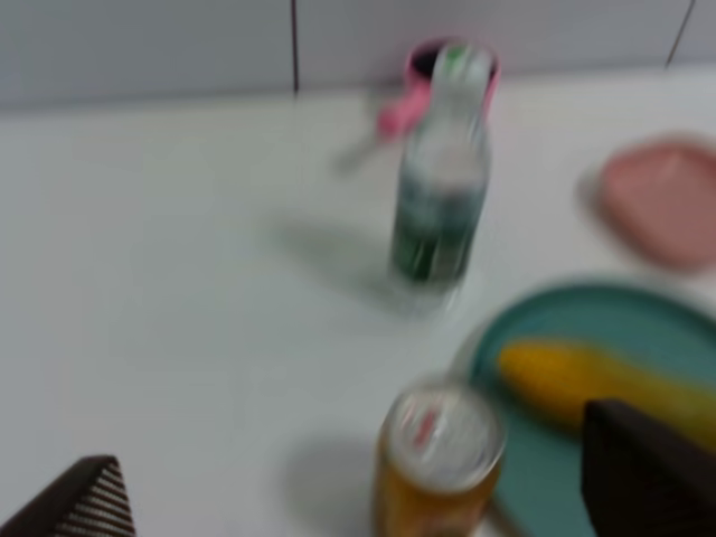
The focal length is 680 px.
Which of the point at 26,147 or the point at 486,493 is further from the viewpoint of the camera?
the point at 26,147

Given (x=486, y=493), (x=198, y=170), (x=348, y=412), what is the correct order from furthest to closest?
1. (x=198, y=170)
2. (x=348, y=412)
3. (x=486, y=493)

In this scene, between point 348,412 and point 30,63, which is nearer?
point 348,412

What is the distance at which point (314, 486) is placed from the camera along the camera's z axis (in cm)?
41.7

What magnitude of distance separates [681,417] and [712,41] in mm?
534

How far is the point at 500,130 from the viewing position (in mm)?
685

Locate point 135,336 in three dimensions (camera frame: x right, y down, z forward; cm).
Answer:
(-15.9, 5.2, 49.4)

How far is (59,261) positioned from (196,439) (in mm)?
206

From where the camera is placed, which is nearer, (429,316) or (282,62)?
(429,316)

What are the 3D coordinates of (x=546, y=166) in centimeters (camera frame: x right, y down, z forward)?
(18.0, -9.3, 64.6)

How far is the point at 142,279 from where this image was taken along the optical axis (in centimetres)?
53.3

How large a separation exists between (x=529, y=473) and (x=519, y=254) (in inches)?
7.86

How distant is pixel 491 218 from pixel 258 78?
0.986 feet

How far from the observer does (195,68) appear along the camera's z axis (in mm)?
704

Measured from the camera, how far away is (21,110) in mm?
693

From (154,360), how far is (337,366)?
5.03 inches

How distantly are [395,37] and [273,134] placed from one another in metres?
0.166

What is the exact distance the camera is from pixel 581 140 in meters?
0.676

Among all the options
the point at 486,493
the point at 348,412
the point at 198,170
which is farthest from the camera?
the point at 198,170

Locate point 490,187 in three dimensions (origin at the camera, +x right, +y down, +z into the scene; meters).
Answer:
(0.122, -0.071, 0.622)

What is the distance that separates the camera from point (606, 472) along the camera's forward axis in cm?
10.6

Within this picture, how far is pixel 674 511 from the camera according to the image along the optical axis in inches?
3.51

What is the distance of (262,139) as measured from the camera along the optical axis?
0.667m
